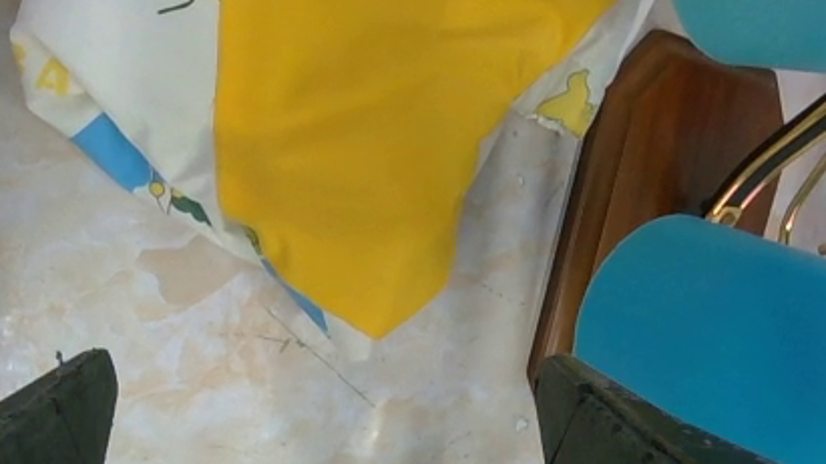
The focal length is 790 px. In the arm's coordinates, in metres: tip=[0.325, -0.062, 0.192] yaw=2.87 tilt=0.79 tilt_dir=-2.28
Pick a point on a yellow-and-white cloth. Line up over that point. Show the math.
Yellow-and-white cloth: at (392, 55)
Going straight down, the gripper lands at: (152, 252)
Error right in the image ≈ 0.084 m
Error up in the image ≈ 0.074 m
Image right, in the arm's axes = (cos(yaw), sin(yaw)) = (cos(2.87), sin(2.87)) = (-0.963, 0.268)
Image up, in the arm's axes = (-sin(yaw), cos(yaw)) = (-0.268, -0.963)
Move = error right * image right + error up * image up = 0.084 * (-0.963, 0.268) + 0.074 * (-0.268, -0.963) = (-0.101, -0.049) m
Goal = tip + move = (0.325, -0.062) + (-0.101, -0.049) = (0.224, -0.111) m
Distance to move = sqrt((-0.101)^2 + (-0.049)^2) = 0.112 m
Lined up before the move (within 0.02 m)? 0.112 >= 0.02, so no
